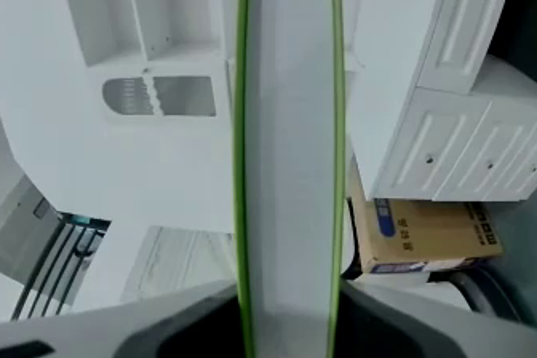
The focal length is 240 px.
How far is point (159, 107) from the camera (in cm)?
94.9
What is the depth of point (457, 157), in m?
0.629
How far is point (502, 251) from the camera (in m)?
0.879
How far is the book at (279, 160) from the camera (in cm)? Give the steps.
Physical size ~ 4.1 cm
Edge pixels: (234, 160), (344, 160)
Apparent size = 344 - 234 = 110 px
Distance = focal length * physical size / apparent size = 240 * 4.1 / 110 = 8.9 cm
